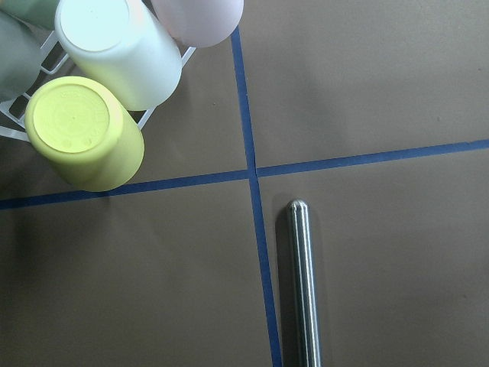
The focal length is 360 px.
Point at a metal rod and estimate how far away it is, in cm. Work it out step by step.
Location: (298, 208)
Edge pixels: (296, 284), (314, 282)
Size in pixels = √((314 - 296)² + (284 - 282)²) = 18 px
True size ≈ 1.8 cm
Depth = focal length · true size / size in pixels = 360 · 1.8 / 18 = 36.0 cm
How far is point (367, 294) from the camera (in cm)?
37.4
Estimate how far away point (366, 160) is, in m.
0.38
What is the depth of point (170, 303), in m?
0.37
